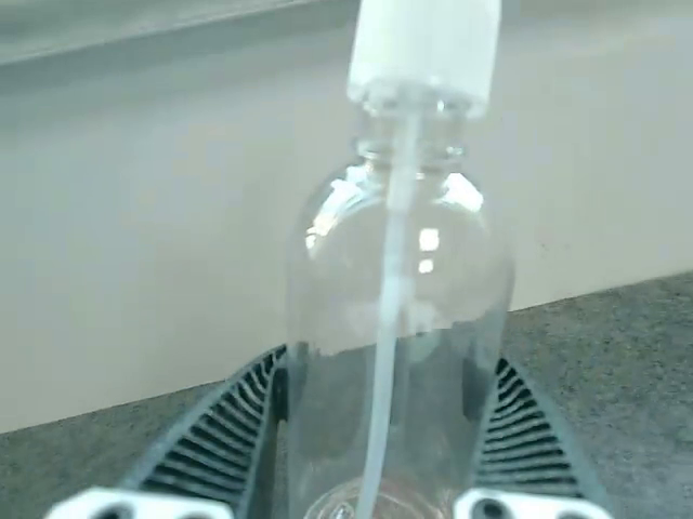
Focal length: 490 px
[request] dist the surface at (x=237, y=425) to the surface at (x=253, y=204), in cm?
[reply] 21.8 cm
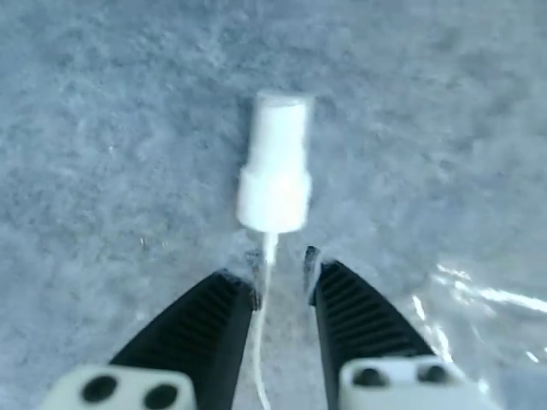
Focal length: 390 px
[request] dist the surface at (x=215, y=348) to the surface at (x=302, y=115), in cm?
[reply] 6.9 cm
